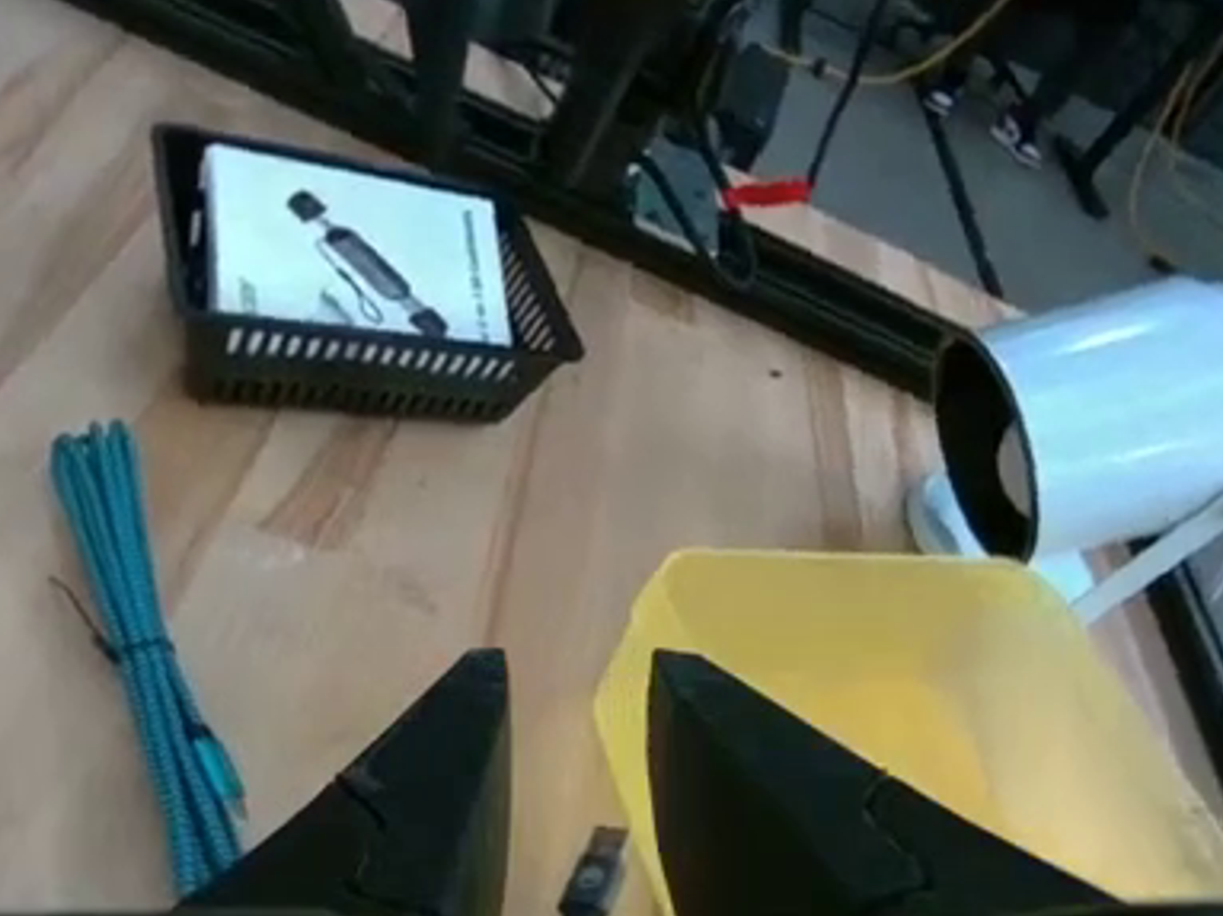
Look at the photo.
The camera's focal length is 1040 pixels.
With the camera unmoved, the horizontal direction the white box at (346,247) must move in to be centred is right.
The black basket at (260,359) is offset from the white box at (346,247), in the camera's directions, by 27 mm left, 46 mm down and 25 mm back.
